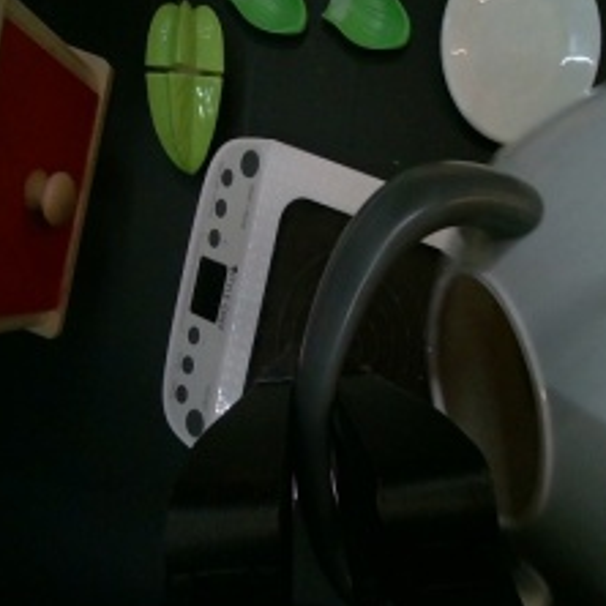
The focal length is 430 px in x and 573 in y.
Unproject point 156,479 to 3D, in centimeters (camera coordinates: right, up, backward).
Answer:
(-9.7, -8.8, -28.3)

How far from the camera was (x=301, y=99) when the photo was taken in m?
0.267

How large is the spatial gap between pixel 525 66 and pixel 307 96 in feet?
0.435

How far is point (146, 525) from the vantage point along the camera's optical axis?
0.935 ft

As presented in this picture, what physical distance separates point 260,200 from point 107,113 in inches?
4.58

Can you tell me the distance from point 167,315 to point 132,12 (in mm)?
153

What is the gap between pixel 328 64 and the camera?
0.871 feet

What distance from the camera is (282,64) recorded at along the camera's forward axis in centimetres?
26.8

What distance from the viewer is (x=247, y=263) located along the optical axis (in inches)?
10.30

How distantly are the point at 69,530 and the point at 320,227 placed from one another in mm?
229

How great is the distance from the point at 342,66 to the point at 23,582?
0.336 metres

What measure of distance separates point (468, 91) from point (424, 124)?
0.028m

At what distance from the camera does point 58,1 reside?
0.922ft

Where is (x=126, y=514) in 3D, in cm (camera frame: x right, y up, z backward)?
(-11.8, -10.6, -28.5)

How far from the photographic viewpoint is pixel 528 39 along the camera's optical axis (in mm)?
255

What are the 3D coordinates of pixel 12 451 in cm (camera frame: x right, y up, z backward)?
(-20.0, -7.7, -29.1)

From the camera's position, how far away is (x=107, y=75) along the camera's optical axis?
0.912 ft

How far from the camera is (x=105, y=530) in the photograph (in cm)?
28.6
